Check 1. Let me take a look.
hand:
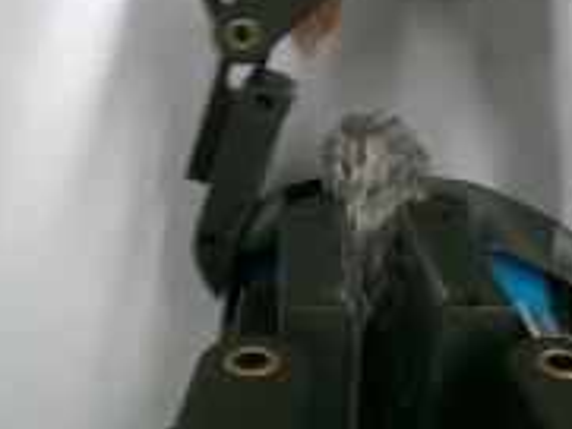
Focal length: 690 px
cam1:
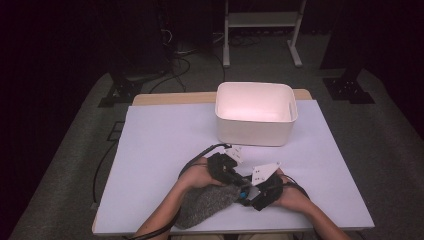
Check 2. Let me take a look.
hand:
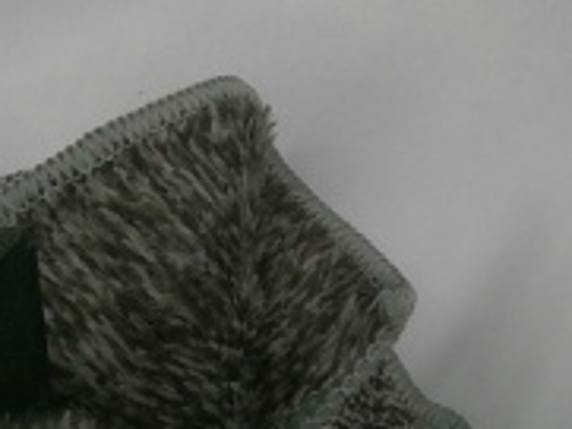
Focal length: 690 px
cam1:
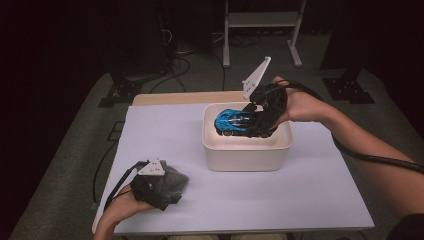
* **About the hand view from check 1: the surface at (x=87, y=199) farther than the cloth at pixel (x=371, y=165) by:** 5.8 cm
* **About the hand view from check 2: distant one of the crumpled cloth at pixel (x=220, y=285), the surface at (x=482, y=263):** the surface at (x=482, y=263)
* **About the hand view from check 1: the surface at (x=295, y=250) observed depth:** 8.3 cm
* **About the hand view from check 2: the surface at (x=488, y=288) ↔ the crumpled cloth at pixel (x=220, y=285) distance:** 6.2 cm
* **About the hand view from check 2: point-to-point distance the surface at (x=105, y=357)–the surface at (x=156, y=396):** 1.0 cm
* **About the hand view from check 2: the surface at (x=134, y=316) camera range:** 11.2 cm
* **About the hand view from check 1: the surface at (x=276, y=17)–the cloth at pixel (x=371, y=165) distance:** 3.5 cm
